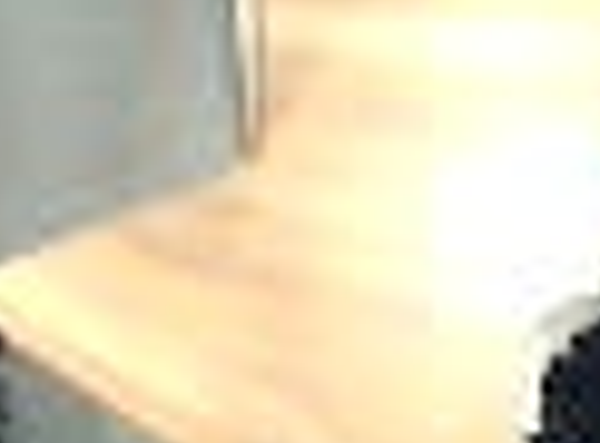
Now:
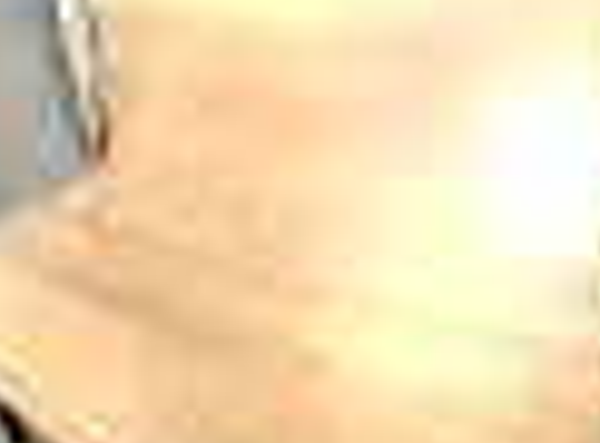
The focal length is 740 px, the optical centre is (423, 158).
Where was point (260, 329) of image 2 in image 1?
[363, 282]
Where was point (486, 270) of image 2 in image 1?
[545, 222]
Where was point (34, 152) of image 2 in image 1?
[206, 144]
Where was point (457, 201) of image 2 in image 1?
[528, 176]
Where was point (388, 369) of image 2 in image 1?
[465, 304]
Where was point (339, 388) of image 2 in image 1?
[423, 325]
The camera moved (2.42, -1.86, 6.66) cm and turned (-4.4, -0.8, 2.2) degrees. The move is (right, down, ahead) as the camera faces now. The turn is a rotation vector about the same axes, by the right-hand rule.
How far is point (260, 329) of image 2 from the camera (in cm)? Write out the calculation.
In image 1: (363, 282)
Lens distortion: small
Without the rotation = (363, 282) rotated by (4.4, 0.8, -2.2) degrees = (378, 226)
Shift in x = 378 - 260 = 118 px
Pixels from centre = 378 - 423 = -45 px
Depth = (focal length * move right - pixels from centre * move ahead) / shift = (740 * 2.42 - (-45) * 6.66) / 118 = (1790.8 - (-299.7)) / 118 = 2090.5 / 118 = 17.7 cm
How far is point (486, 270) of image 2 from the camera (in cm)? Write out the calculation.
In image 1: (545, 222)
Lens distortion: small
Without the rotation = (545, 222) rotated by (4.4, 0.8, -2.2) degrees = (556, 160)
Shift in y = 160 - 270 = -110 px
Pixels from centre = 160 - 158 = 2 px
Depth = (focal length * move down - pixels from centre * move ahead) / shift = (740 * (-1.86) - 2 * 6.66) / (-110) = (-1376.4 - 13.32) / (-110) = -1389.72 / (-110) = 12.6 cm
